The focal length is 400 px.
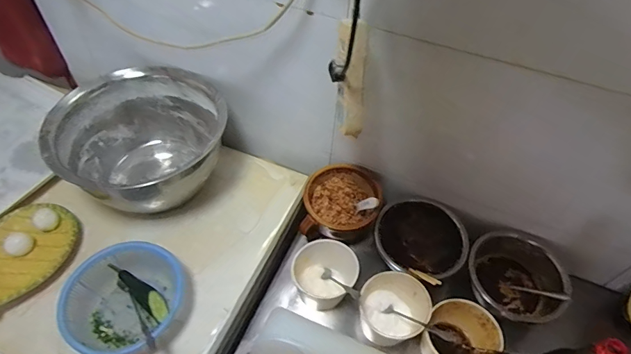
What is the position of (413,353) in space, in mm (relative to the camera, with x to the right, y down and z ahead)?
(170, 306, 695)

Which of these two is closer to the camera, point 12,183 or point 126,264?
point 126,264

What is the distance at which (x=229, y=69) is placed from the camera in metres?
0.948

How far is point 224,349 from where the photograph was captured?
65.5cm

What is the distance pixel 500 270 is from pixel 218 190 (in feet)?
1.900

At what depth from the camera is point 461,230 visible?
75.5 cm

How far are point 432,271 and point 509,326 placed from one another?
261mm

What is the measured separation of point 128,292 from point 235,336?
7.50 inches

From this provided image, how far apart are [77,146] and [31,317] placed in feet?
1.007

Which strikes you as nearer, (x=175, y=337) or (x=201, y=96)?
(x=175, y=337)

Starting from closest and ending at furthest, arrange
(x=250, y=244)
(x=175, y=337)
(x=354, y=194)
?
(x=175, y=337)
(x=250, y=244)
(x=354, y=194)

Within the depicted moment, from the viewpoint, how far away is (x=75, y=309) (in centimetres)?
63.5

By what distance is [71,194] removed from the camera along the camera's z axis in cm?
77.1

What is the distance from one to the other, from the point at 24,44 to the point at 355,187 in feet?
2.592

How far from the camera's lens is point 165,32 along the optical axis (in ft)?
3.033

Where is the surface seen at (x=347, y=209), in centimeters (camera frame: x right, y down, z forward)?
(6.4, 6.4, 79.6)

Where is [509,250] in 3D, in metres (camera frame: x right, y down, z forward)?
(0.377, 0.144, 0.781)

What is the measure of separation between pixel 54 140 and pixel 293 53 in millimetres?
447

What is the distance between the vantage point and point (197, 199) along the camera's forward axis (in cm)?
79.5

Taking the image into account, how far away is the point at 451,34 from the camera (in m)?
0.561

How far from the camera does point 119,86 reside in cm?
79.3

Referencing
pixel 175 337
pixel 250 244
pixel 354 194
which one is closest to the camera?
pixel 175 337

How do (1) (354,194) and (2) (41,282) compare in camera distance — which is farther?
(1) (354,194)
